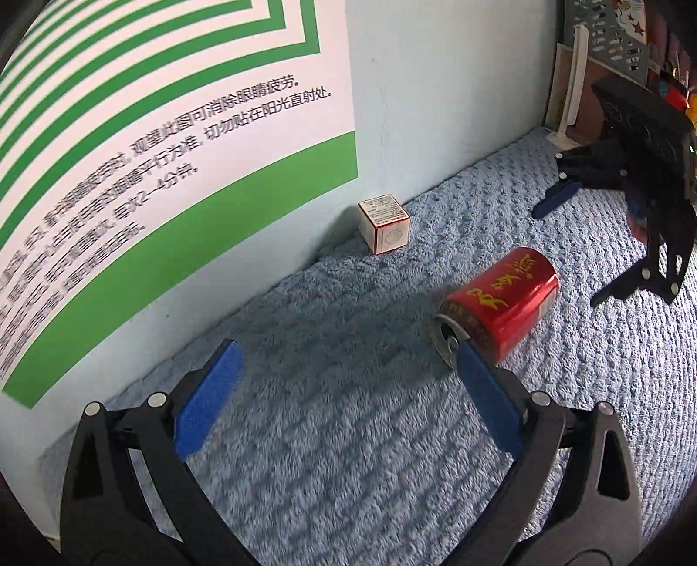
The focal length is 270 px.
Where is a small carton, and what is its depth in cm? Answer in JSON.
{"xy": [383, 220], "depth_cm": 29.3}
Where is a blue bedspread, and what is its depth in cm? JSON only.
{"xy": [349, 449], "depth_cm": 21.7}
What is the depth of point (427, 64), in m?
0.23
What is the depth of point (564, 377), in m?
0.20
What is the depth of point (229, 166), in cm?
17.7
